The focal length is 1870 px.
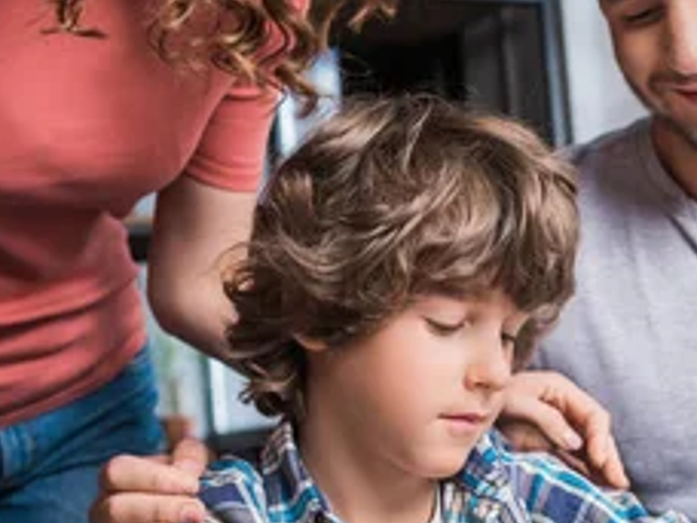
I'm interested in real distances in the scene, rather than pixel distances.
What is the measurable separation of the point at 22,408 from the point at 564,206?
52cm

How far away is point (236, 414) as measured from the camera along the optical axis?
3.49 m

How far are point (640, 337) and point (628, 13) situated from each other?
299 mm

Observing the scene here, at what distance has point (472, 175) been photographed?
4.10 ft

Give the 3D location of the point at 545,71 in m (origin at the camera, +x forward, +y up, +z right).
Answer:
(3.33, 0.34, 0.35)

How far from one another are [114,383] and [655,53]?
54cm

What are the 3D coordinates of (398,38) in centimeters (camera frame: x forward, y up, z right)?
(357, 42, 10)

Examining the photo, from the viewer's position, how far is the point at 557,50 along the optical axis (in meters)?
3.31

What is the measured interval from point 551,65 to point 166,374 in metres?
0.92

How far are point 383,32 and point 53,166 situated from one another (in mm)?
2150

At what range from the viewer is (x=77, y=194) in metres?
1.44

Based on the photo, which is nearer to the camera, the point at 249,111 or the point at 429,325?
the point at 429,325

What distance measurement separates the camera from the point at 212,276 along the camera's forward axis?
1575mm

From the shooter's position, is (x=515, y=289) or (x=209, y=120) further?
(x=209, y=120)

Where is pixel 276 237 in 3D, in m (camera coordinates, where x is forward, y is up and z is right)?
(1.27, 0.02, -0.05)

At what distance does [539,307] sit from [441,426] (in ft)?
0.46

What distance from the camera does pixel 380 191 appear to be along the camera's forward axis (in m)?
1.24

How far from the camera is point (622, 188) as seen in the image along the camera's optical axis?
5.36 feet

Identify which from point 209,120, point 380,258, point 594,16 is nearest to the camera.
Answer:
point 380,258

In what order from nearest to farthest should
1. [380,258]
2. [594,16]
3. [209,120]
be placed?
[380,258] < [209,120] < [594,16]

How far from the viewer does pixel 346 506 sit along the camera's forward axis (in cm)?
123

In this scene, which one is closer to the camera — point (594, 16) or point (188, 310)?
point (188, 310)

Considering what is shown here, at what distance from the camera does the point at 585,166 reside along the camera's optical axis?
168 centimetres
